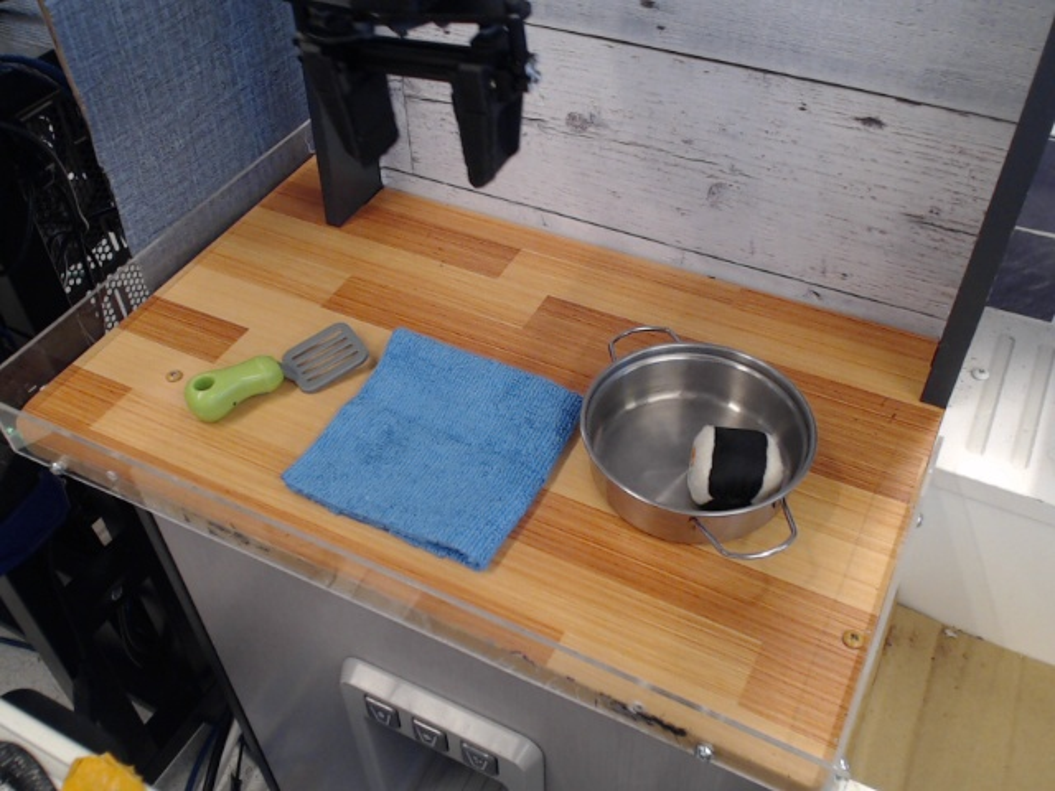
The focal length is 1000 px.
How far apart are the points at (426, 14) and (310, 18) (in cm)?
6.2
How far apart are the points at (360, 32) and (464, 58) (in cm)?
5.9
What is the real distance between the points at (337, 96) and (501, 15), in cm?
8.1
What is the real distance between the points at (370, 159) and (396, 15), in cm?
7.2
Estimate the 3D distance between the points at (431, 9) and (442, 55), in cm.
1.8
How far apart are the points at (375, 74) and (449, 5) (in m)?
0.061
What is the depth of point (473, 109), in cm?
35.2
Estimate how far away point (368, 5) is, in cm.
34.7
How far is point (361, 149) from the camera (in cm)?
39.7
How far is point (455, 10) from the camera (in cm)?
33.9
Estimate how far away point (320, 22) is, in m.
0.375
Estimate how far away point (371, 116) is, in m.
0.397
